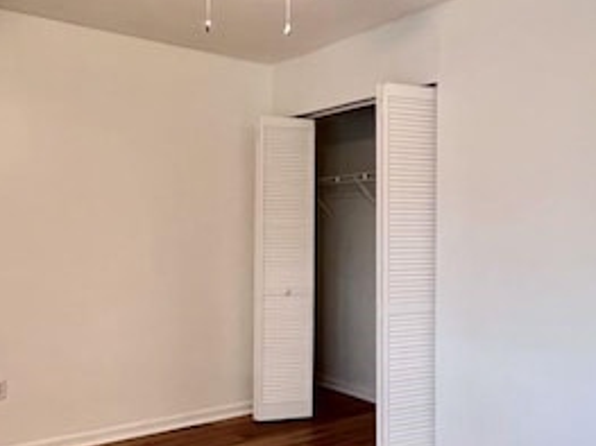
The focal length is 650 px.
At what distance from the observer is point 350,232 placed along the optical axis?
5545mm

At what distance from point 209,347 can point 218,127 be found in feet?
5.02

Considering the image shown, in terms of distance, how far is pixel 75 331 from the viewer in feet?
13.2

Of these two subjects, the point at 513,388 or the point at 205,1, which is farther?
the point at 205,1

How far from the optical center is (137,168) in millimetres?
4332

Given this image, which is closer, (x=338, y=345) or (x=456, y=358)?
(x=456, y=358)

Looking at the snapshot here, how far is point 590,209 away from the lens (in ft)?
8.93

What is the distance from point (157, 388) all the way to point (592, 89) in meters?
3.16

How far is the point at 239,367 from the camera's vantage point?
4.67 meters

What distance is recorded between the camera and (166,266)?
14.5 ft

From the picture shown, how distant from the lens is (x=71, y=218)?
4.07 m

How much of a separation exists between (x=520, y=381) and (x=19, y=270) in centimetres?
285

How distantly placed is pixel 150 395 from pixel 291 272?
1259 millimetres

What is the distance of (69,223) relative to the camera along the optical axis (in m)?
4.06

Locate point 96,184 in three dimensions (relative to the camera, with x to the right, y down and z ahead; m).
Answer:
(-1.21, -0.20, 4.17)

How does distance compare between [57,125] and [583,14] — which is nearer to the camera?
[583,14]

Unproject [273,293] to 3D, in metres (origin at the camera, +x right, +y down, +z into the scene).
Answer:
(-0.16, 0.52, 4.56)

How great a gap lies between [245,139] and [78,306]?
1.66 meters

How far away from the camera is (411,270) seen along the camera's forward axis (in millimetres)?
3408

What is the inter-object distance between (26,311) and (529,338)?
2.82 m

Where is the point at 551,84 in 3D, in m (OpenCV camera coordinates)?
(1.14, -0.60, 2.92)

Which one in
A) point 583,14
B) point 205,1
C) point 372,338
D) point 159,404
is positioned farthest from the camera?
point 372,338

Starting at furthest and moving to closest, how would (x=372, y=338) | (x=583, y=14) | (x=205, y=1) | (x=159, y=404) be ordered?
1. (x=372, y=338)
2. (x=159, y=404)
3. (x=205, y=1)
4. (x=583, y=14)
